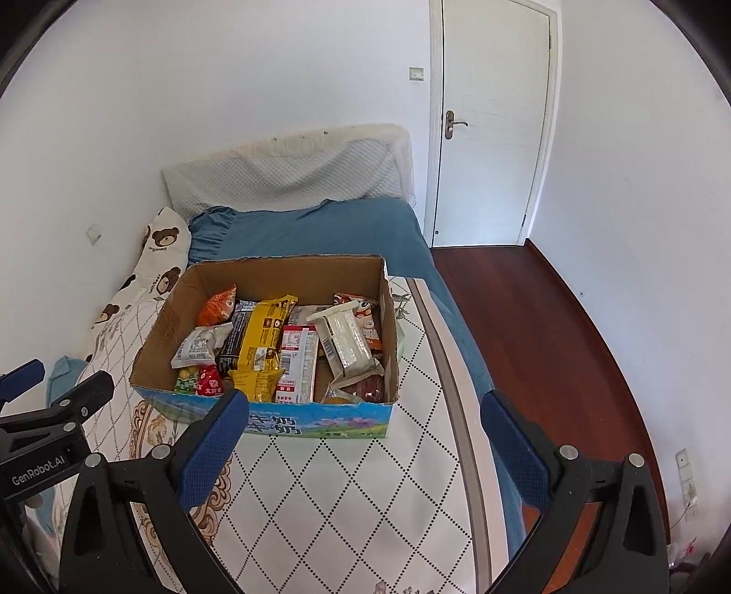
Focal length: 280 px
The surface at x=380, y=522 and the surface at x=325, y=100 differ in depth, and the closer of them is the surface at x=380, y=522.
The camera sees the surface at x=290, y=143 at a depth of 1.34 metres.
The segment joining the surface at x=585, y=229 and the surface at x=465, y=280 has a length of 0.91 metres.
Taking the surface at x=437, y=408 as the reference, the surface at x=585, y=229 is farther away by 0.97 metres.
